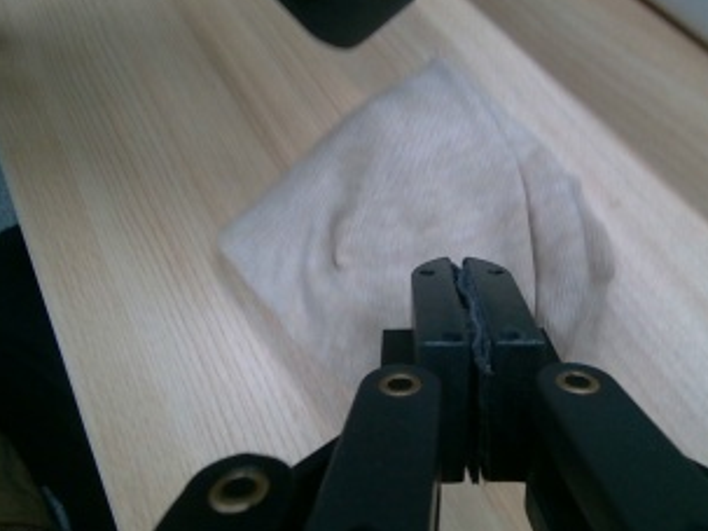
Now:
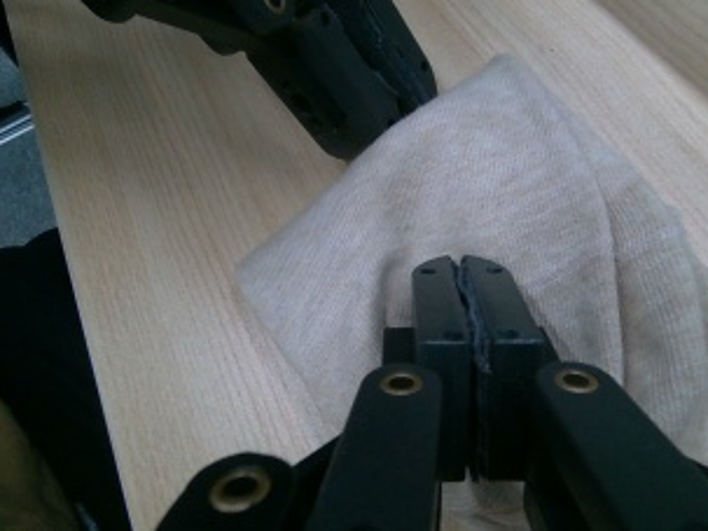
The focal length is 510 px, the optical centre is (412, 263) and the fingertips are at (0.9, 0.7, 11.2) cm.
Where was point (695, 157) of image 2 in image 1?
[555, 135]
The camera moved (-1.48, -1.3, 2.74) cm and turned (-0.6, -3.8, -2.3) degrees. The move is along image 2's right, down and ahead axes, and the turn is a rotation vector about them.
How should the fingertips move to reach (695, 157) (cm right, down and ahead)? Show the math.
In image 1: (555, 135)
Lens distortion: small
With the camera's turn undone = (555, 135) rotated by (0.6, 3.8, 2.3) degrees = (598, 133)
Parallax in x = 598 − 695 = -97 px
Pixels from centre = 598 − 412 = 186 px
Depth = (focal length × move right − pixels from centre × move ahead) ÷ parallax = (510 × (-1.48) − 186 × 2.74) ÷ (-97) = (-754.8 − 509.64) ÷ (-97) = -1264.44 ÷ (-97) = 13.0 cm
Right of the camera = (x − centre x) × depth ÷ focal length = (695 − 412) × 13.0 ÷ 510 = 7.2 cm
Down from the camera = (y − centre y) × depth ÷ focal length = (157 − 263) × 13.0 ÷ 510 = -2.7 cm
Offset = (right, down, depth) − fingertips = (7.2, -2.7, 13.0) − (0.9, 0.7, 11.2) = (6.3, -3.4, 1.8) cm
Would closing now pinch that exact spot? no
